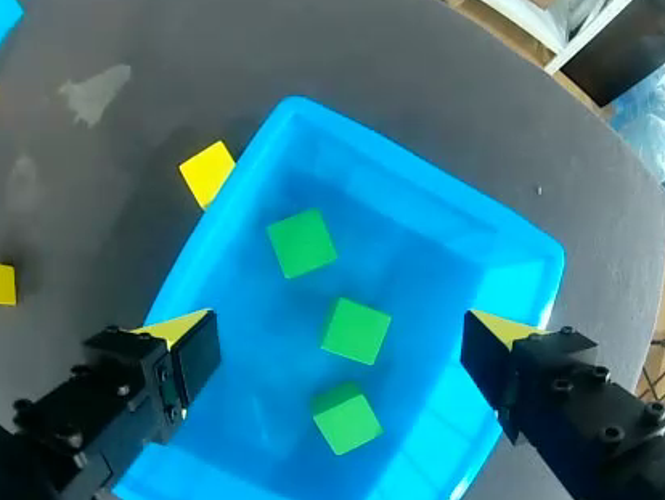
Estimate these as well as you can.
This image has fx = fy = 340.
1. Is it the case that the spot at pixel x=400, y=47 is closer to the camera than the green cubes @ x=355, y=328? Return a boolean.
False
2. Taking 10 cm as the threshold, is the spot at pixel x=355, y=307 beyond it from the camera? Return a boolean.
True
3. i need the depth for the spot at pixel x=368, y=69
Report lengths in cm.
22.8 cm
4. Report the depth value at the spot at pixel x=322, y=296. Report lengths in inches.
7.9 in
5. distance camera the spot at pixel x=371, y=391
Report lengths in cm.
19.5 cm
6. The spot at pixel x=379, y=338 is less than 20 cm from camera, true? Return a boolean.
True
